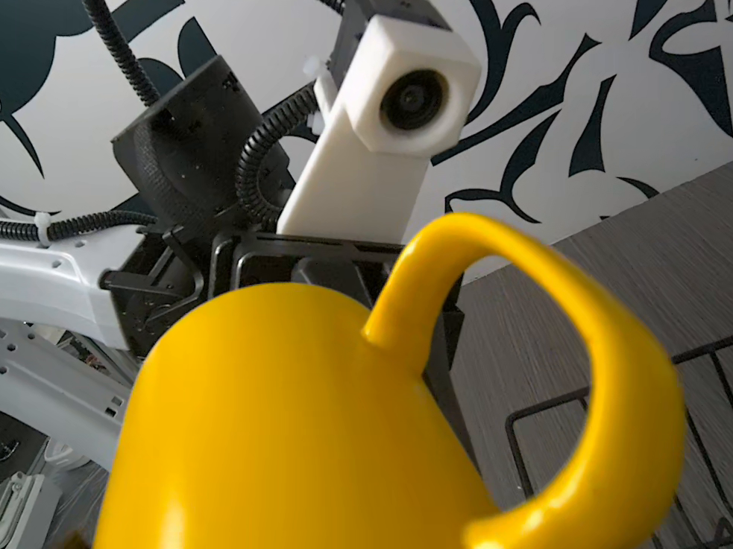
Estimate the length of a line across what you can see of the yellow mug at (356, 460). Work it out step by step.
Physical size ≈ 8.8 cm
Edge pixels: (116, 462), (682, 459)
Size in the image = √((682 − 116)² + (462 − 459)²) = 566 px
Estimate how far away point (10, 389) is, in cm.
40.6
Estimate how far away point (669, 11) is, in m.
0.542
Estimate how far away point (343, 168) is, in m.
0.168
